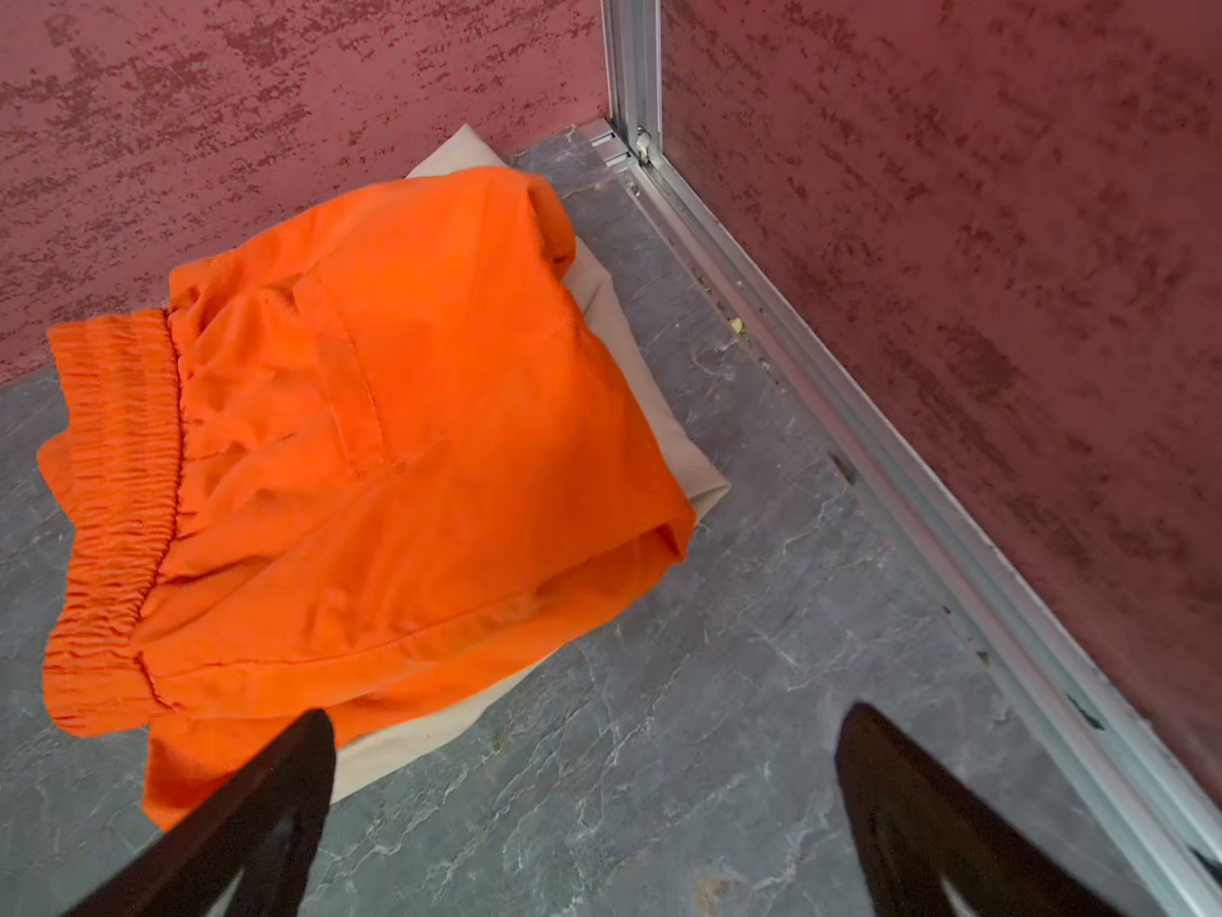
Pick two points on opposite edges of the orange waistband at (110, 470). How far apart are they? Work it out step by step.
True size ≈ 18.0 cm
Opposite edges: (110, 315), (110, 730)
Size in the image = 730 − 315 = 415 px
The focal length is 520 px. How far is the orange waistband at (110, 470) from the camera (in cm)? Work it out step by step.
Depth = focal length × true size ÷ size in the image = 520 × 18.0 ÷ 415 = 22.6 cm
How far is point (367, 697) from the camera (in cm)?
22.4
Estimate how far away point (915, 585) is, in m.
0.233
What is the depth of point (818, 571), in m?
0.242
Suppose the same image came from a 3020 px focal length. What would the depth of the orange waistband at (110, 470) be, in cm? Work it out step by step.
Depth = focal length × true size ÷ size in the image = 3020 × 18.0 ÷ 415 = 131.0 cm
